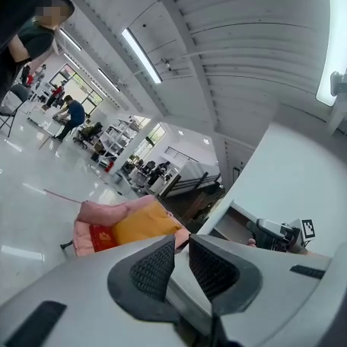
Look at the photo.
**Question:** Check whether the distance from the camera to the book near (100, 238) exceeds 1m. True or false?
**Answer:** False

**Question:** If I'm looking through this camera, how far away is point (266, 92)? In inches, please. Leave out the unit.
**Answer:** 45.7

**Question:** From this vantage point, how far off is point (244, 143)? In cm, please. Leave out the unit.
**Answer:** 213.9

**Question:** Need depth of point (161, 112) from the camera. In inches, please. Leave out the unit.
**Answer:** 143.8

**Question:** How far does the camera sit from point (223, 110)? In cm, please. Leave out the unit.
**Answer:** 207.8

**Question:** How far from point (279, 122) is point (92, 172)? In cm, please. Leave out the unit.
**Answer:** 391.6

